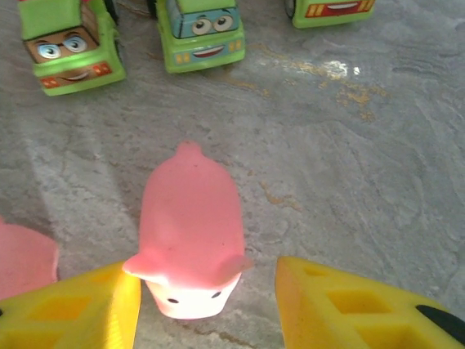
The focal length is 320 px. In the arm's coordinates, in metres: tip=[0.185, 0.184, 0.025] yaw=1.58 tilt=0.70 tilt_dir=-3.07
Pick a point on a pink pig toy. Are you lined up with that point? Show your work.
Pink pig toy: at (191, 261)
Spot straight below the gripper: (208, 274)
Offset right in the image ≈ -0.004 m
Offset up in the image ≈ 0.005 m
Image right, in the arm's axes = (cos(yaw), sin(yaw)) = (cos(1.58), sin(1.58)) = (-0.009, 1.000)
Image up, in the arm's axes = (-sin(yaw), cos(yaw)) = (-1.000, -0.009)
Move = offset right × image right + offset up × image up = -0.004 × (-0.009, 1.000) + 0.005 × (-1.000, -0.009) = (-0.005, -0.004) m
New position = tip + move = (0.185, 0.184) + (-0.005, -0.004) = (0.180, 0.180) m
Distance to move = √((-0.005)² + (-0.004)²) = 0.006 m
Lined up (within 0.02 m)? 0.006 < 0.02, so yes
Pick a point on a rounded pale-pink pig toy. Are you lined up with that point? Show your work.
Rounded pale-pink pig toy: at (1, 261)
Spot straight below the gripper: (208, 274)
Offset right in the image ≈ -0.054 m
Offset up in the image ≈ 0.005 m
Image right, in the arm's axes = (cos(yaw), sin(yaw)) = (cos(1.58), sin(1.58)) = (-0.009, 1.000)
Image up, in the arm's axes = (-sin(yaw), cos(yaw)) = (-1.000, -0.009)
Move = offset right × image right + offset up × image up = -0.054 × (-0.009, 1.000) + 0.005 × (-1.000, -0.009) = (-0.005, -0.054) m
New position = tip + move = (0.185, 0.184) + (-0.005, -0.054) = (0.180, 0.130) m
Distance to move = √((-0.005)² + (-0.054)²) = 0.054 m
Lined up (within 0.02 m)? 0.054 ≥ 0.02, so no
